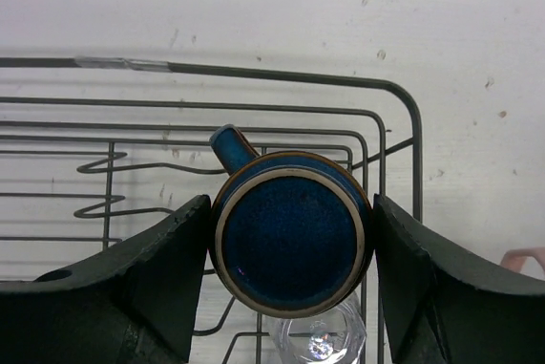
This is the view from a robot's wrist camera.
Input: Is the small blue cup at <291, 241> more than 13 centimeters wide, edge to edge? (Y/N)
Output: N
